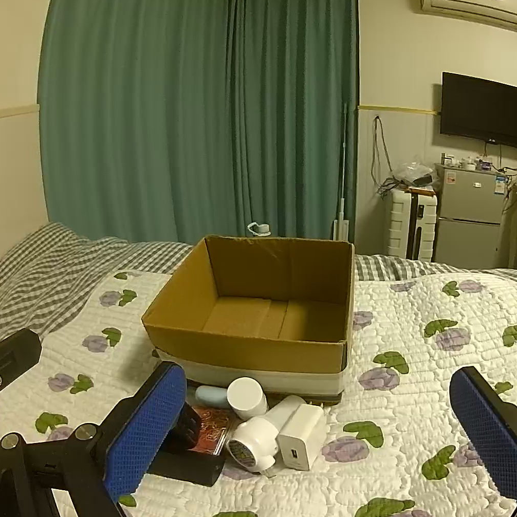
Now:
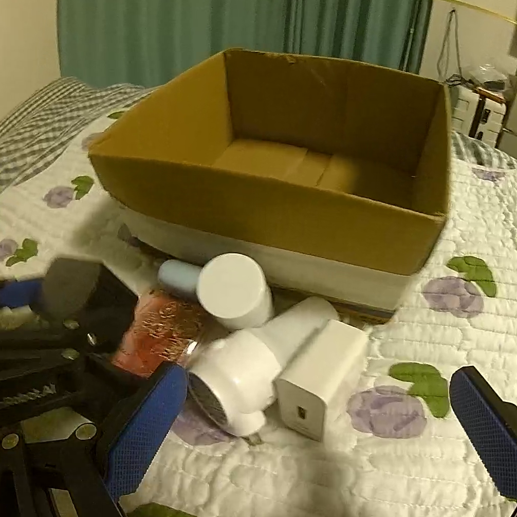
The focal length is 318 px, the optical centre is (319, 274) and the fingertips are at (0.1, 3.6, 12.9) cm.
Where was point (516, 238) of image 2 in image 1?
[422, 330]
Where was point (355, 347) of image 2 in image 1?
[317, 414]
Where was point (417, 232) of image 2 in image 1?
[335, 351]
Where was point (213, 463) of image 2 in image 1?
[251, 486]
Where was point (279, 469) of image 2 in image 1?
[287, 483]
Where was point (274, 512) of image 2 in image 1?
[288, 502]
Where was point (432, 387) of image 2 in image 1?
[371, 432]
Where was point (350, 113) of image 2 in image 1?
[294, 273]
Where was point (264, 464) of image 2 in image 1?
[279, 482]
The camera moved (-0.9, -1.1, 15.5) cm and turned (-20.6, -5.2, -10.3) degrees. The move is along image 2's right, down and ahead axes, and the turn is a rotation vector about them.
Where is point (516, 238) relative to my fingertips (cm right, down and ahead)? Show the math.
Match in image 1: (422, 330)
Lens distortion: too large to triangulate
Depth ≈ 26.2 cm
Right of the camera ≈ 19.0 cm
Down from the camera ≈ -3.4 cm
Offset = (right, down, depth) − fingertips = (19.0, -3.4, 26.2) − (0.1, 3.6, 12.9) = (18.9, -7.0, 13.3) cm
Between the fingers? no
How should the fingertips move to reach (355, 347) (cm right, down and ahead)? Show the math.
Match in image 1: (317, 414)
Lens distortion: too large to triangulate
Depth ≈ 16.3 cm
Right of the camera = (x − centre x) × depth / focal length = (355 − 319) × 16.3 / 318 = 1.8 cm
Down from the camera = (y − centre y) × depth / focal length = (347 − 274) × 16.3 / 318 = 3.7 cm
Offset = (right, down, depth) − fingertips = (1.8, 3.7, 16.3) − (0.1, 3.6, 12.9) = (1.7, 0.1, 3.4) cm
Between the fingers? no
